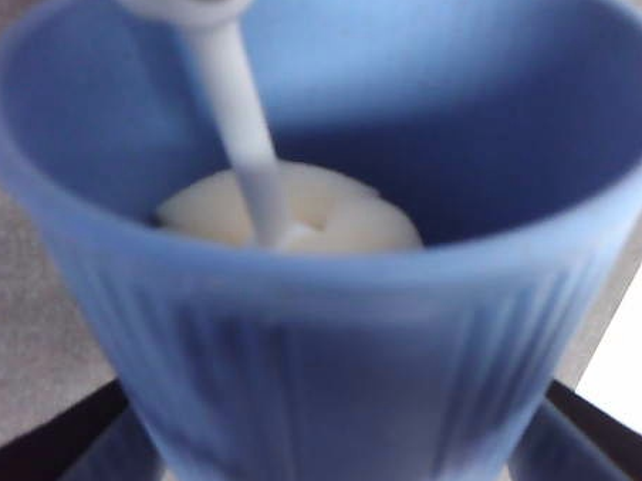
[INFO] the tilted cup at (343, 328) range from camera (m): 0.06
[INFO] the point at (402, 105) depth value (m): 0.12
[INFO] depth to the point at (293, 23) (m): 0.11
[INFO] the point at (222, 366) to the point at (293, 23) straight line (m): 0.07
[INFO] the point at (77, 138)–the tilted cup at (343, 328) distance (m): 0.05
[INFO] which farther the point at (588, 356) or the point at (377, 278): point at (588, 356)
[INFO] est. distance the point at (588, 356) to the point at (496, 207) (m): 0.65
